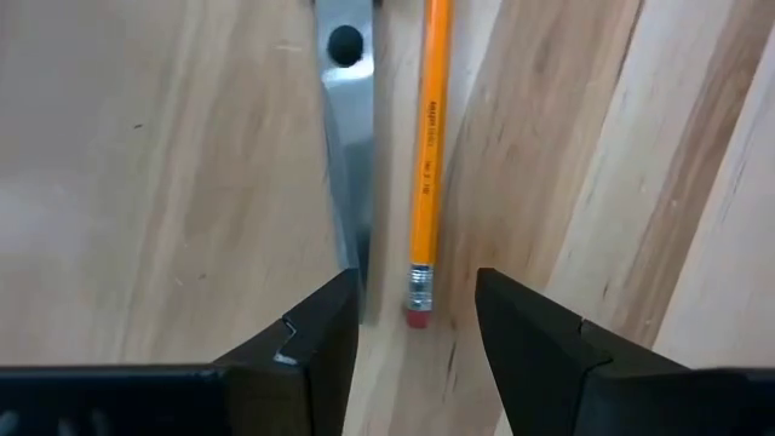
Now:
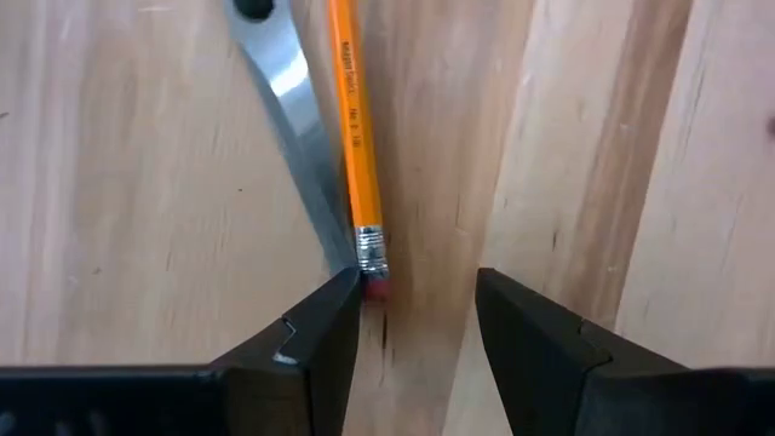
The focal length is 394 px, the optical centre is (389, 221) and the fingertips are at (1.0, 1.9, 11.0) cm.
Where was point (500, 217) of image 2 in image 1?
[563, 266]
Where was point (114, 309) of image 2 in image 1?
[211, 313]
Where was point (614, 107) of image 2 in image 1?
[668, 185]
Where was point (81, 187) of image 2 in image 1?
[199, 198]
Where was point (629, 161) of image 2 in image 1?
[674, 232]
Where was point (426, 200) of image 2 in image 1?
[504, 246]
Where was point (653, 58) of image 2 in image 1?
[704, 149]
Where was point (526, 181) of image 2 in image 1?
[588, 239]
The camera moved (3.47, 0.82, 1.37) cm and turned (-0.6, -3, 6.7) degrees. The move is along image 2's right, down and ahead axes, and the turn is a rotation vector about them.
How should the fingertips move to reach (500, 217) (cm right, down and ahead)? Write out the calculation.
Same point in image 1: (563, 266)
Lens distortion: small
Without the rotation = (563, 266) rotated by (0.6, 3, -6.7) degrees = (592, 241)
Parallax in x = 592 - 500 = 92 px
Pixels from centre = 592 - 389 = 203 px
Depth = (focal length × move right - pixels from centre × move ahead) / parallax = (394 × 3.47 - 203 × 1.37) / 92 = (1367.18 - 278.11) / 92 = 1089.07 / 92 = 11.8 cm
Right of the camera = (x - centre x) × depth / focal length = (500 - 389) × 11.8 / 394 = 3.3 cm
Down from the camera = (y - centre y) × depth / focal length = (217 - 221) × 11.8 / 394 = -0.1 cm
Offset = (right, down, depth) - fingertips = (3.3, -0.1, 11.8) - (1.0, 1.9, 11.0) = (2.3, -2.0, 0.8) cm
Is that point where the fingertips would close? maybe
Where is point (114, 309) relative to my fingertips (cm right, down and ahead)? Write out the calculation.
Same point in image 1: (211, 313)
Lens distortion: small
Without the rotation = (211, 313) rotated by (0.6, 3, -6.7) degrees = (247, 325)
Parallax in x = 247 - 114 = 133 px
Pixels from centre = 247 - 389 = -142 px
Depth = (focal length × move right - pixels from centre × move ahead) / parallax = (394 × 3.47 - (-142) × 1.37) / 133 = (1367.18 - (-194.54)) / 133 = 1561.72 / 133 = 11.7 cm
Right of the camera ≈ -8.3 cm
Down from the camera ≈ 2.7 cm
Offset = (right, down, depth) - fingertips = (-8.3, 2.7, 11.7) - (1.0, 1.9, 11.0) = (-9.3, 0.8, 0.7) cm
Is that point where the fingertips would close? no
